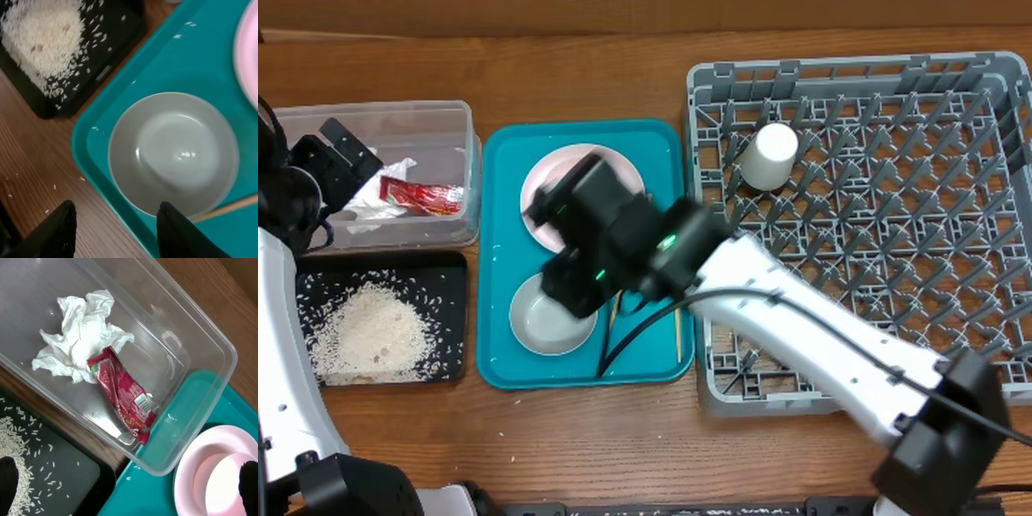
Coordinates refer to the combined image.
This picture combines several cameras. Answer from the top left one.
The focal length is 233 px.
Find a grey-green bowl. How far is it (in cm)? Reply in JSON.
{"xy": [173, 155], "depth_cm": 26.1}
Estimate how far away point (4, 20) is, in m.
0.379
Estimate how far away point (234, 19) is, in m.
0.251
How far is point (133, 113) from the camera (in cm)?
24.3
